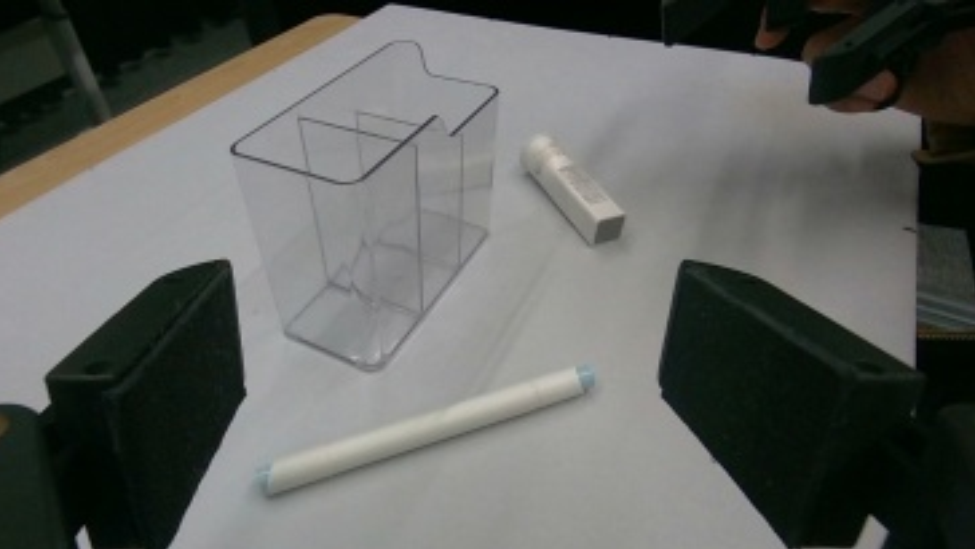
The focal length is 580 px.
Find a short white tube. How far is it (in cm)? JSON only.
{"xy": [595, 215], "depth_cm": 32.1}
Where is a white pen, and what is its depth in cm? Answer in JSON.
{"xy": [419, 432], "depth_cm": 24.0}
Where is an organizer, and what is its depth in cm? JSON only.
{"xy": [354, 153], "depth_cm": 25.3}
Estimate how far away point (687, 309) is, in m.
0.097
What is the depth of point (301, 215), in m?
0.226
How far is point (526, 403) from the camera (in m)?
0.248
